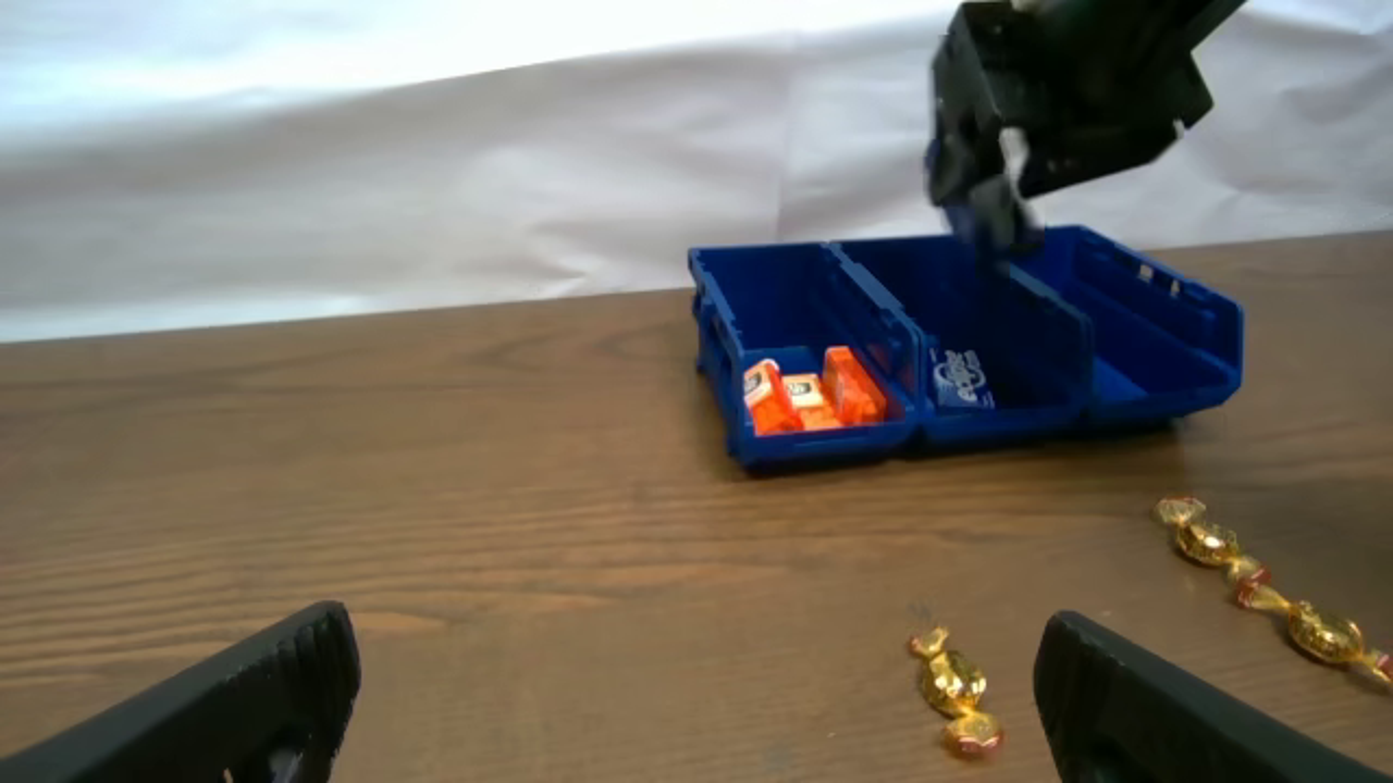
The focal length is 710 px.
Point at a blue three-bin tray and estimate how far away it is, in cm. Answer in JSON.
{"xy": [1061, 318], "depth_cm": 40.0}
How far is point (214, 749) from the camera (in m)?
0.075
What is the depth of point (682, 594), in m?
0.327
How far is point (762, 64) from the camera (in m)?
0.539
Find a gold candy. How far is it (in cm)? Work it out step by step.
Position in the image: (954, 681)
Endpoints: (931, 704), (985, 680)
Apparent size = sqrt((985 - 931)^2 + (704 - 680)^2) = 59 px
True size: about 2.3 cm
Distance from the camera = focal length * true size / apparent size = 710 * 2.3 / 59 = 27.7 cm
